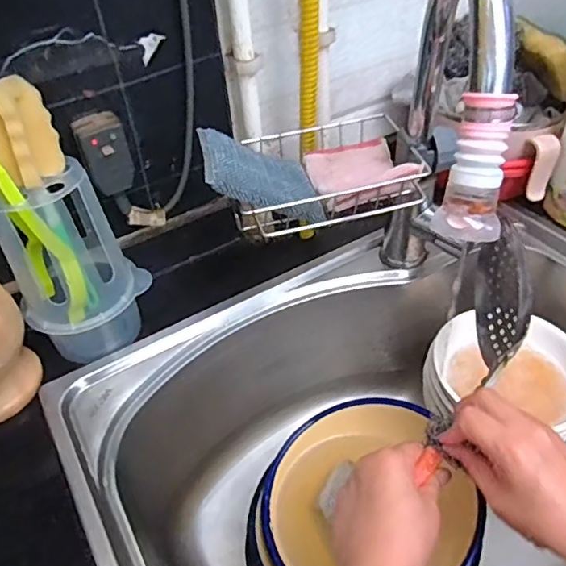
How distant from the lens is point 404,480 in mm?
385

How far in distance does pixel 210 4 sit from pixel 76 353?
14.42 inches

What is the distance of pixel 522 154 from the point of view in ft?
2.045

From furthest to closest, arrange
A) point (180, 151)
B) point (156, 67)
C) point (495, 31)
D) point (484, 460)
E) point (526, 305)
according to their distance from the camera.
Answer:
point (180, 151), point (156, 67), point (526, 305), point (484, 460), point (495, 31)

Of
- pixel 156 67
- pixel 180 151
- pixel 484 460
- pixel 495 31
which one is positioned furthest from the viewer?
pixel 180 151

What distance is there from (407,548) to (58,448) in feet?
0.980

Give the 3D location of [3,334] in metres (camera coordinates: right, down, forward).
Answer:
(-0.236, 0.043, 0.465)

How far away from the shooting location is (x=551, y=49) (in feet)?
2.042

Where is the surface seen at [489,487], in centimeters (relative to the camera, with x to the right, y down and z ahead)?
(14.4, 14.3, 38.4)

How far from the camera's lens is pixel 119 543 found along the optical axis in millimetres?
416

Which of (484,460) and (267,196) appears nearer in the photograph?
(484,460)

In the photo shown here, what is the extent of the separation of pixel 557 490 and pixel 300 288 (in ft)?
1.106

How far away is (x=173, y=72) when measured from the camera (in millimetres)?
534

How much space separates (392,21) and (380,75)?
6.2 centimetres

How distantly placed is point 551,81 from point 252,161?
15.70 inches

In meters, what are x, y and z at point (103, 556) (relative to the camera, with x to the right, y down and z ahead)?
(-0.131, 0.201, 0.403)

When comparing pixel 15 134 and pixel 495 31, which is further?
pixel 15 134

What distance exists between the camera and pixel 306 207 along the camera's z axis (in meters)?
0.501

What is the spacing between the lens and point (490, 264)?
56.7cm

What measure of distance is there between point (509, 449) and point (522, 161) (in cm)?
38.4

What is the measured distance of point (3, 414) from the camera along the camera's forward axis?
0.507 m

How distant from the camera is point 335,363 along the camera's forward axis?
0.688 metres

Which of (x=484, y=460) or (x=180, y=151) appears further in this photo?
(x=180, y=151)
